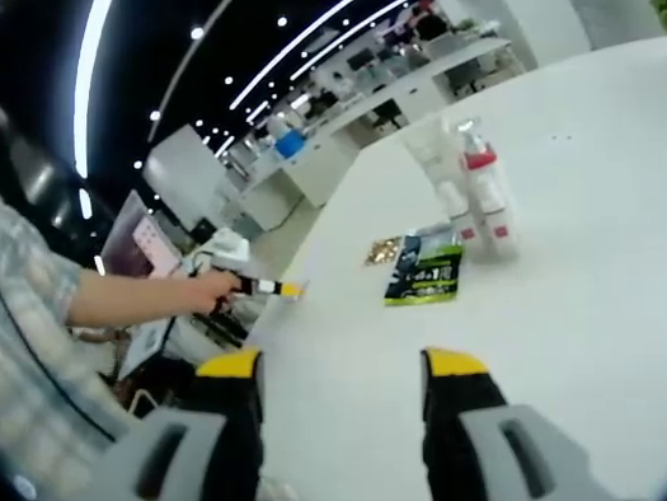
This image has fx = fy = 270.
How far into the scene is the gold packet near (381, 253), counting from the camera in centimeters? Answer: 47.5 cm.
What's the range from the camera to the green packet near (426, 272) in centimeters? Answer: 36.1 cm.
As seen in the photo, which lies farther from the camera: pixel (141, 98) or pixel (482, 294)? Answer: Pixel (141, 98).
I want to know how far pixel (510, 301) is from the camera. [centimeters] Answer: 24.2 cm.
How much distance lies between the gold packet near (381, 253) and the green packet near (426, 272), point to point in centimeters? Answer: 12.5 cm.
Estimate depth: pixel (409, 343). [centimeters] Answer: 30.0 cm.
If you measured straight from pixel (482, 294) to pixel (510, 301) with a ruler, what would you get in centimeters? Answer: 3.9 cm.
What's the camera depth reading for pixel (450, 332) in centimeters? Answer: 27.3 cm.
